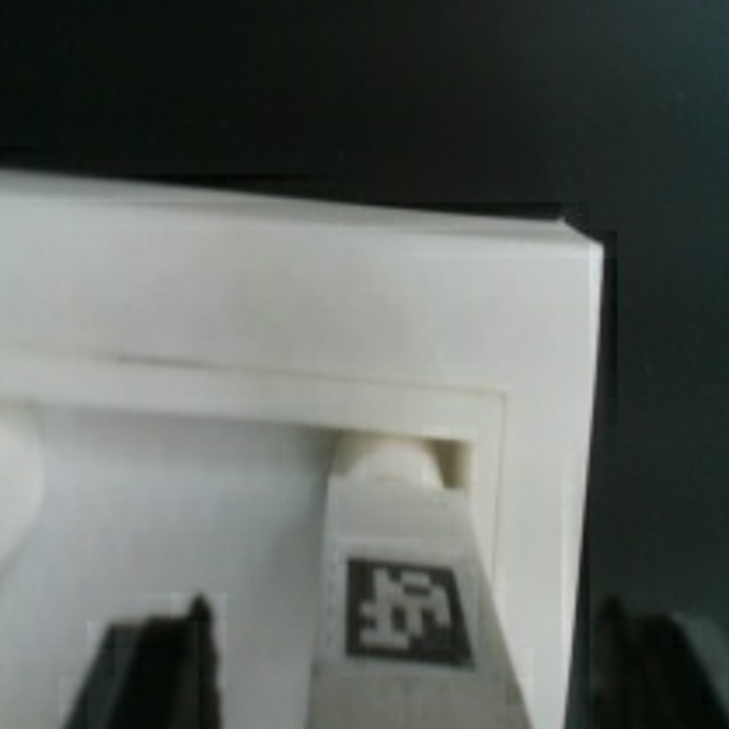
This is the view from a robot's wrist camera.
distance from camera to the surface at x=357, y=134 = 14.9 cm
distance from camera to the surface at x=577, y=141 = 14.9 cm
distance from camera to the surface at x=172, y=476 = 16.1 cm
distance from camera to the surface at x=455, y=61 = 14.6 cm
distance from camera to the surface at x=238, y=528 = 16.3 cm
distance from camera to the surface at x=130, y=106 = 14.8 cm
